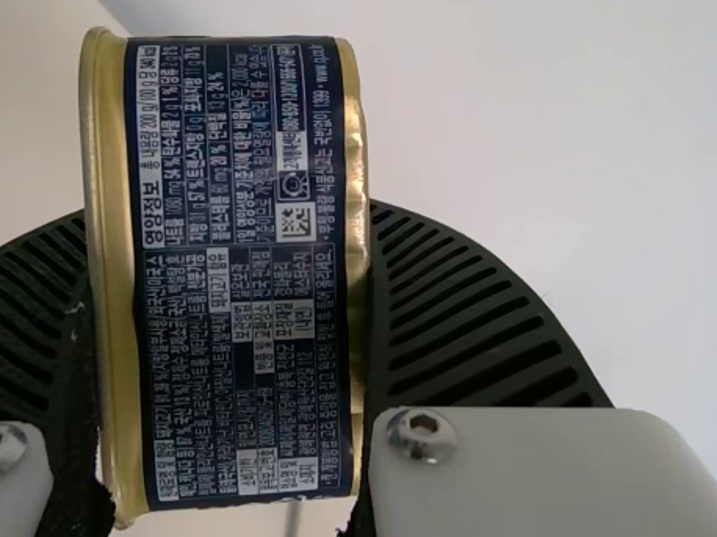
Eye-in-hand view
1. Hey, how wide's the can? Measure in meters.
0.047
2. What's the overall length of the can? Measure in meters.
0.082
